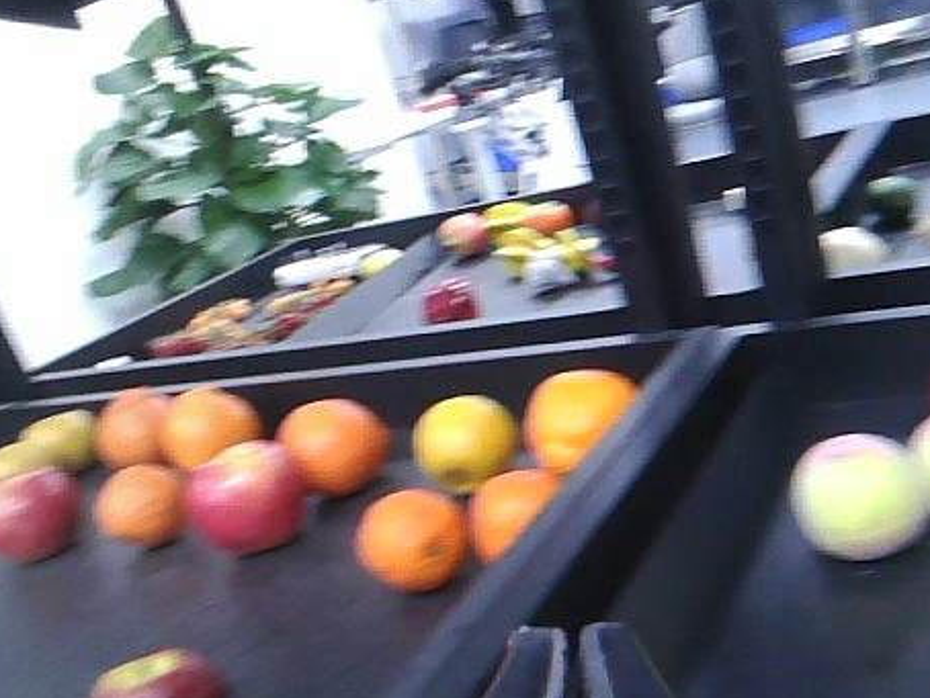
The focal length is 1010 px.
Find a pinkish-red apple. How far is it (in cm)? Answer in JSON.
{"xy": [248, 492], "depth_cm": 85.1}
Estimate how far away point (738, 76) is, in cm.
80.1
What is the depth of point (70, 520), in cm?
102.0
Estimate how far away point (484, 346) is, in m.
1.13
